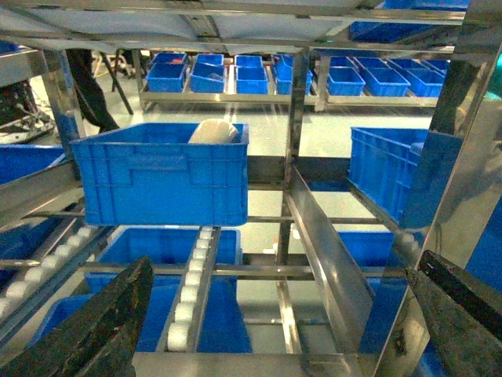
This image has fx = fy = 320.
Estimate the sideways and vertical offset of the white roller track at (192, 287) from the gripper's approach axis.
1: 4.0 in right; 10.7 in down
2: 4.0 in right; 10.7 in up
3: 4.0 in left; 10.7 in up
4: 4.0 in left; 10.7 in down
4

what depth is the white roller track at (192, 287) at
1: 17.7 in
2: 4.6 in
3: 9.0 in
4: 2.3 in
1

